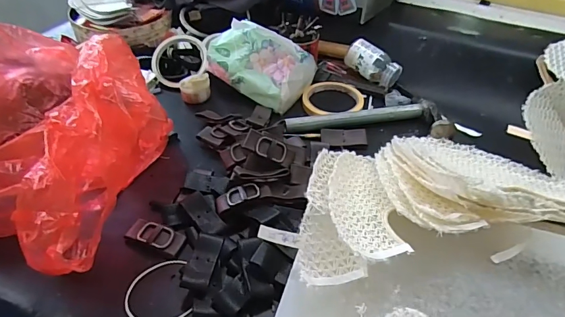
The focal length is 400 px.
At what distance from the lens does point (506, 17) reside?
70.8cm

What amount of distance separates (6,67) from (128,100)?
0.983 feet

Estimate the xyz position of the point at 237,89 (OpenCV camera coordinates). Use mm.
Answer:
(-70, -108, 623)

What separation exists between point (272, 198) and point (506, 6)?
0.59 metres

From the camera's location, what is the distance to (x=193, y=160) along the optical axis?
527mm

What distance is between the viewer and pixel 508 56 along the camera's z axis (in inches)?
23.99

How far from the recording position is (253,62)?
1.937 feet

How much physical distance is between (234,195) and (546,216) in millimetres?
315

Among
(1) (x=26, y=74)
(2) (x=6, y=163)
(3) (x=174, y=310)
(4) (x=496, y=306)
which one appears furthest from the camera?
(1) (x=26, y=74)

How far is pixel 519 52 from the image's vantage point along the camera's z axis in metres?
0.61

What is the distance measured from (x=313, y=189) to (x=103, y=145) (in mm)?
200

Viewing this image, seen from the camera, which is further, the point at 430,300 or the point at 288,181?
the point at 288,181

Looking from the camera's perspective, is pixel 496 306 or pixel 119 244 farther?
pixel 119 244

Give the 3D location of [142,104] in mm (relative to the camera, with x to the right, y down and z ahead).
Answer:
(-132, -51, 379)

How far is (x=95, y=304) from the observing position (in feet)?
1.22

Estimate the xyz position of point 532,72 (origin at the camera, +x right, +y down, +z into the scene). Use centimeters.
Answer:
(37.3, -12.8, 59.8)

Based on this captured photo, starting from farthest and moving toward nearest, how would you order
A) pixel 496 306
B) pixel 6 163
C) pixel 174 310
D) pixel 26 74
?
pixel 26 74 → pixel 6 163 → pixel 174 310 → pixel 496 306

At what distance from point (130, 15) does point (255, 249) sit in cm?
48.9

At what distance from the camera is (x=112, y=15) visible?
2.238 feet

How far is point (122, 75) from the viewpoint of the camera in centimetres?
39.8

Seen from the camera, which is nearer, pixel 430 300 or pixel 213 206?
pixel 430 300

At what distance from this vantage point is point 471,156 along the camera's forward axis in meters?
0.53

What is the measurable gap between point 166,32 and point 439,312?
2.048 feet
